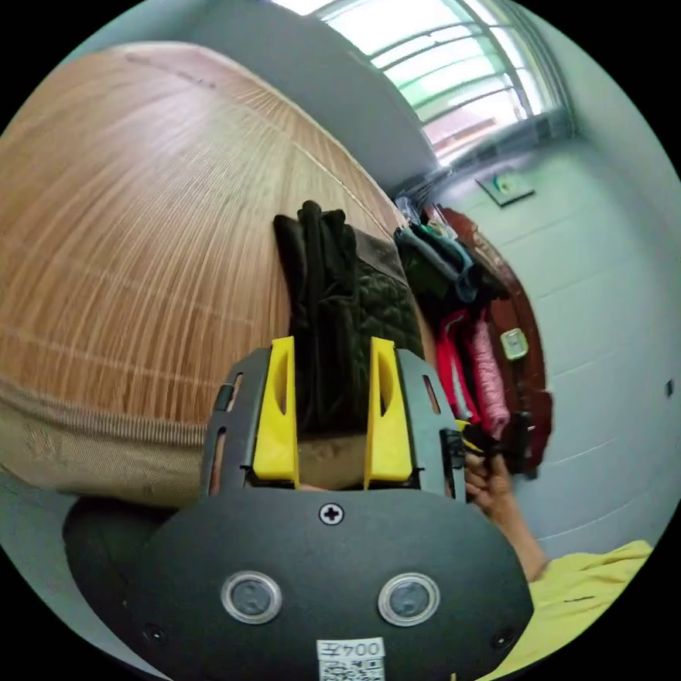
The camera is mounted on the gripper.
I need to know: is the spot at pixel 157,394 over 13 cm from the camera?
yes
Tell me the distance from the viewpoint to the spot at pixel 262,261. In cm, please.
37.6
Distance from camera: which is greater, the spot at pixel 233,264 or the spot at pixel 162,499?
spot at pixel 233,264
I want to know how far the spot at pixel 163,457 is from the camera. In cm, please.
15.7
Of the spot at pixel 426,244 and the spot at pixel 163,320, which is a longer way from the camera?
spot at pixel 426,244
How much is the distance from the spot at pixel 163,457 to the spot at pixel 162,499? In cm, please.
4.9
